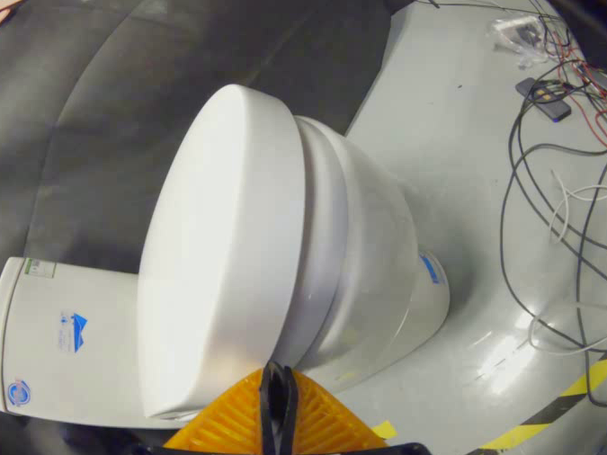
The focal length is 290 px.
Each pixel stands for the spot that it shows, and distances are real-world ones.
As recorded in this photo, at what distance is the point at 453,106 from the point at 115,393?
88.2cm

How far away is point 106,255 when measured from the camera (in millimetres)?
632

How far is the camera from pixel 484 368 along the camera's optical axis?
14.73 inches

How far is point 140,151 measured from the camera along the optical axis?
55.3 cm

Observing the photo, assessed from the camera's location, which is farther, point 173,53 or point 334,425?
point 173,53

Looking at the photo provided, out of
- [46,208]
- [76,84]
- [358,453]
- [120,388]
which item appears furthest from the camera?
[46,208]

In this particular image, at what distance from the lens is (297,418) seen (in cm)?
8.6

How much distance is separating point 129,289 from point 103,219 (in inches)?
9.89

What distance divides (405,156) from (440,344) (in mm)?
442

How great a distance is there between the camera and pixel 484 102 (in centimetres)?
48.8

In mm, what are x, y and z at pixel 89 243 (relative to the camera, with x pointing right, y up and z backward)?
(-527, -27, -592)

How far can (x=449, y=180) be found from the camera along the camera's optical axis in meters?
0.524

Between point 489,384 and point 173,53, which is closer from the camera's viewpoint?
point 489,384

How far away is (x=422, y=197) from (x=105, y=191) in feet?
2.235

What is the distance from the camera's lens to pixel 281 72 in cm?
59.4

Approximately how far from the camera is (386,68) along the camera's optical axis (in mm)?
693

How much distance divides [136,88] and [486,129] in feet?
2.309

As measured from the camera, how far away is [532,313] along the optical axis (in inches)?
13.73

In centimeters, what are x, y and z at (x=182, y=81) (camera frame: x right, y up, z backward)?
(-24.0, 36.1, -51.0)

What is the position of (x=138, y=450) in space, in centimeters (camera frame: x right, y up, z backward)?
(-4.8, -7.3, -5.1)

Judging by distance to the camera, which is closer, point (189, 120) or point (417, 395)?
point (417, 395)

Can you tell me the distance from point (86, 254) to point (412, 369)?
2.639ft

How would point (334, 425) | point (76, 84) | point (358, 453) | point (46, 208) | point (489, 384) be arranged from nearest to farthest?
1. point (358, 453)
2. point (334, 425)
3. point (489, 384)
4. point (76, 84)
5. point (46, 208)
